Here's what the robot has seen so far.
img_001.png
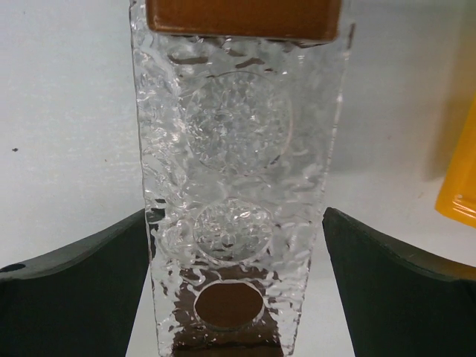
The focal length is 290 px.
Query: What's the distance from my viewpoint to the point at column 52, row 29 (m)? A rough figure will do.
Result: 0.16 meters, roughly.
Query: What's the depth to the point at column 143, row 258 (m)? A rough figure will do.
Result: Close to 0.13 meters.
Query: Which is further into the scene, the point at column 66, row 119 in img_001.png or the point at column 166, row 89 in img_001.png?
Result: The point at column 66, row 119 in img_001.png sits farther back.
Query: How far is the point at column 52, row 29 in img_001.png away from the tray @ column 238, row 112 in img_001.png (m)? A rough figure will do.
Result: The distance is about 0.13 meters.
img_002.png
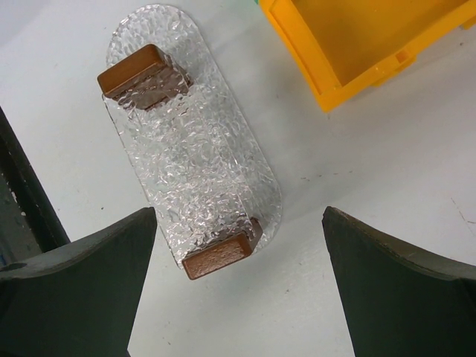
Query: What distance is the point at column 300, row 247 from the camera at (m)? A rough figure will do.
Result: Close to 0.30 meters.
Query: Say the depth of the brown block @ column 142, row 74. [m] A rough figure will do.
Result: Close to 0.24 meters.
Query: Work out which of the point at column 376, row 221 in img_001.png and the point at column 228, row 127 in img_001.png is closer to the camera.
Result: The point at column 228, row 127 in img_001.png is in front.
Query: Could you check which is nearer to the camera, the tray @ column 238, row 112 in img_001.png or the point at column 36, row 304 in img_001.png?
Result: It looks like the point at column 36, row 304 in img_001.png is nearer.
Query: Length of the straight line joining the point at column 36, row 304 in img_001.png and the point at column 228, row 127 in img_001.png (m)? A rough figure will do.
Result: I'd say 0.08 meters.
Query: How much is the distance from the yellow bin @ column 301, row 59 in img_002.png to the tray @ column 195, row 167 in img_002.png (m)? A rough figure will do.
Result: Best guess: 0.15 meters.
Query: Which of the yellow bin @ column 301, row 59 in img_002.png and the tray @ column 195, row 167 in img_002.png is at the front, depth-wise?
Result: Closer: the yellow bin
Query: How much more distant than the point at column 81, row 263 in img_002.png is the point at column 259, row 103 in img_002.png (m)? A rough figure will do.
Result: Approximately 0.22 meters.
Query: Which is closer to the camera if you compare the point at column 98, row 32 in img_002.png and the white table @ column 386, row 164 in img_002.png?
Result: The white table @ column 386, row 164 in img_002.png sits closer.
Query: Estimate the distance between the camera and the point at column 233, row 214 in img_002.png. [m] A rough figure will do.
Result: Maybe 0.31 meters.
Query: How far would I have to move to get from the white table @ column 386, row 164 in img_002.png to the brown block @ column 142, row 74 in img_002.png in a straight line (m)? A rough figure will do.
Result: Straight line: 0.24 meters.
